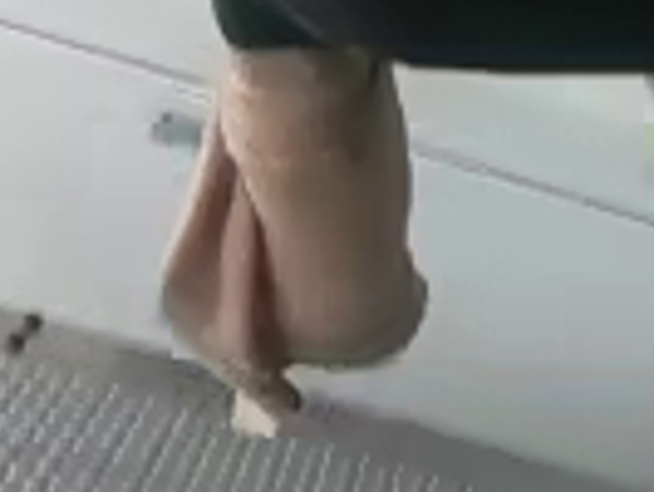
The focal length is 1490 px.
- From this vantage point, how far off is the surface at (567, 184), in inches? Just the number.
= 49.4
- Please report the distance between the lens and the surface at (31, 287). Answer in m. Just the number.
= 1.347
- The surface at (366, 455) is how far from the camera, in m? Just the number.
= 0.837
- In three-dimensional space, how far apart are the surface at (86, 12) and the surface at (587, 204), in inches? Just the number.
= 18.2
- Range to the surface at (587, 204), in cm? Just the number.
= 125.1
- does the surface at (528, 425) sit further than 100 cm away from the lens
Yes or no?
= yes
